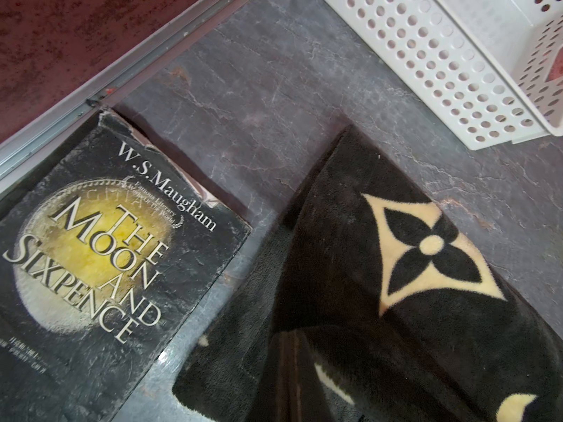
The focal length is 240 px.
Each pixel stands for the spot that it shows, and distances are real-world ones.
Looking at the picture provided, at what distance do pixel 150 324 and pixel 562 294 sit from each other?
1.641 feet

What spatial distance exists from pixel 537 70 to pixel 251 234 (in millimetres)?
397

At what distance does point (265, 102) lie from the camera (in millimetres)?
239

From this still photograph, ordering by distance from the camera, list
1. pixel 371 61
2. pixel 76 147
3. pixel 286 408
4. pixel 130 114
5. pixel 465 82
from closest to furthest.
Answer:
pixel 286 408
pixel 76 147
pixel 130 114
pixel 465 82
pixel 371 61

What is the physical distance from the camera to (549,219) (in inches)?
12.44

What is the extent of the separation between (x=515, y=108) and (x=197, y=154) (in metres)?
0.308

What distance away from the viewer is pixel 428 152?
27.9 centimetres

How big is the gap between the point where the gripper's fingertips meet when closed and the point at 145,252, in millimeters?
142

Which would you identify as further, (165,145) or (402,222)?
(402,222)

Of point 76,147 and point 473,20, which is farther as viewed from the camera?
point 473,20

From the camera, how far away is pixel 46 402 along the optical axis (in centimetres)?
16.5

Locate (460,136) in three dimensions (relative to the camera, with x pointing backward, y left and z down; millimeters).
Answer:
(-282, -220, -85)

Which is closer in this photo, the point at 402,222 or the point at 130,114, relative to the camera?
the point at 130,114

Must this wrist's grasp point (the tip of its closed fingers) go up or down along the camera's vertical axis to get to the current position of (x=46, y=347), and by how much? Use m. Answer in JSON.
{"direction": "down", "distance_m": 0.038}

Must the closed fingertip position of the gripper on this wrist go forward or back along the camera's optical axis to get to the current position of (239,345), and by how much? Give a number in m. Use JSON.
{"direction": "forward", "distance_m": 0.116}

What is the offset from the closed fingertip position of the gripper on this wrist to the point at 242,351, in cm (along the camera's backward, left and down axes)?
(-11.6, 3.7, 6.7)

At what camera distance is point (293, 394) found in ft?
0.211

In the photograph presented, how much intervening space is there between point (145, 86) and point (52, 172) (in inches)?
3.83

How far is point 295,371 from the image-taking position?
0.072 meters

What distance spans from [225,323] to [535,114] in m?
0.340

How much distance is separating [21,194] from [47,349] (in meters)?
0.103

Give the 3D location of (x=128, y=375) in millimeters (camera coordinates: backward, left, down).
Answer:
(-176, 111, 112)

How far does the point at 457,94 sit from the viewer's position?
0.810 feet

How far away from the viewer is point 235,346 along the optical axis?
0.691 ft

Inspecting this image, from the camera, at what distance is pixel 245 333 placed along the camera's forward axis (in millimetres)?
213

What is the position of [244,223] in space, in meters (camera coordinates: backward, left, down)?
(-0.204, 0.031, 0.010)

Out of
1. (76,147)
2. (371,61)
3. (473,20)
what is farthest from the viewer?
(473,20)
